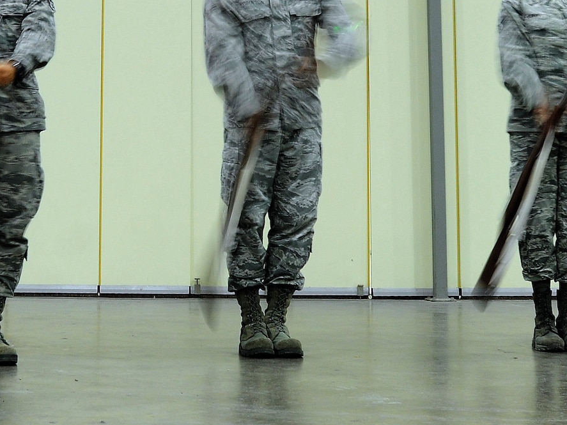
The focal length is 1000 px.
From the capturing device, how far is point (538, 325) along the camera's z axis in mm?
4427

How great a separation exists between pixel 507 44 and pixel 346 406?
7.17 ft

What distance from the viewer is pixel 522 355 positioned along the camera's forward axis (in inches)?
165

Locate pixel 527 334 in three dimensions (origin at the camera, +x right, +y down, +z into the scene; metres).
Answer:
(1.14, 0.57, 5.03)

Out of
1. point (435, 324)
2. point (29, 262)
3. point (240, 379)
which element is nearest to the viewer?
point (240, 379)

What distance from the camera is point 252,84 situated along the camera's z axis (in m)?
3.92

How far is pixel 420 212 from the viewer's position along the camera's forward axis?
24.3 feet

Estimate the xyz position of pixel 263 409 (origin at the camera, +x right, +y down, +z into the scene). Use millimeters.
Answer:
(-58, 528, 2770)

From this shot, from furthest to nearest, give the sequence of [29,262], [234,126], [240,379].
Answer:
[29,262], [234,126], [240,379]

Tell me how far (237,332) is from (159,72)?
9.12ft

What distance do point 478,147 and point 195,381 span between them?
4.67 meters

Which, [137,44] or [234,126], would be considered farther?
[137,44]

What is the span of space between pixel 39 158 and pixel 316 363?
1.29m

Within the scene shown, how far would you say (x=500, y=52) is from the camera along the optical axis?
4.51 m

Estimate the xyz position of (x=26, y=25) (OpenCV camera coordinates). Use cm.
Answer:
(-96, -70, 366)

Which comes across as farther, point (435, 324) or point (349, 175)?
point (349, 175)

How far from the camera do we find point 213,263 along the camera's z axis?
148 inches

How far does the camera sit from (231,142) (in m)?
4.01

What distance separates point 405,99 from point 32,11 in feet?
13.6

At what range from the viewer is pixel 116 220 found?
7.04 meters

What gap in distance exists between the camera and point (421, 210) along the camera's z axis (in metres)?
7.41

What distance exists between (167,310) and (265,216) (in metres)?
2.05

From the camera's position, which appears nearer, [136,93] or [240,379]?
[240,379]
